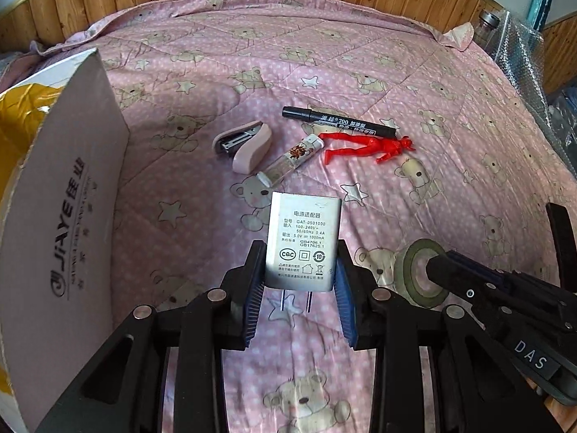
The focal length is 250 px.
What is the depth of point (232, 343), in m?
0.064
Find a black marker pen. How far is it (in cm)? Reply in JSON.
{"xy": [339, 118], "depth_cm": 27.8}
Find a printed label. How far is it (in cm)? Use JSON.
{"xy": [294, 160], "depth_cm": 25.3}
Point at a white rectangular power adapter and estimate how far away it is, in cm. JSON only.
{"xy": [303, 240], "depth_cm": 10.4}
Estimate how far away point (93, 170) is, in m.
0.162
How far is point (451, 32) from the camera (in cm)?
57.8
